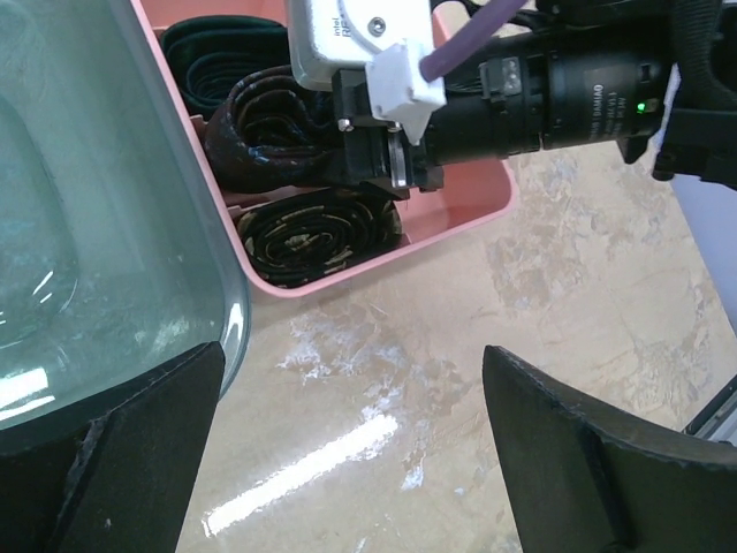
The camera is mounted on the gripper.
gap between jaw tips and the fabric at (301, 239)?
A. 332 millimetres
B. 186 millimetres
B. 186 millimetres

